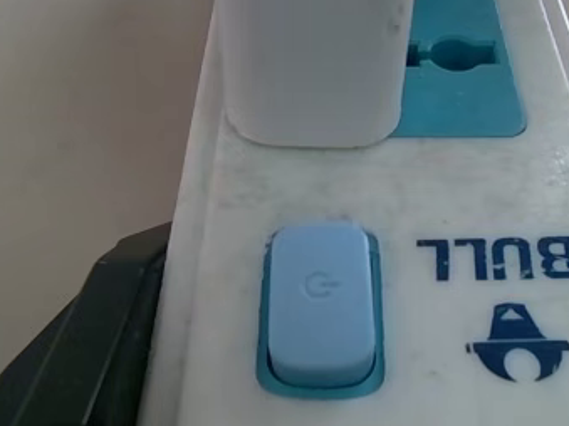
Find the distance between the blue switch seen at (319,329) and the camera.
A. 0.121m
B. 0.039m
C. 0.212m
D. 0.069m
D
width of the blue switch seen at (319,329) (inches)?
0.5in.
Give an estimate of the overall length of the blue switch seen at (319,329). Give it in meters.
0.020m.
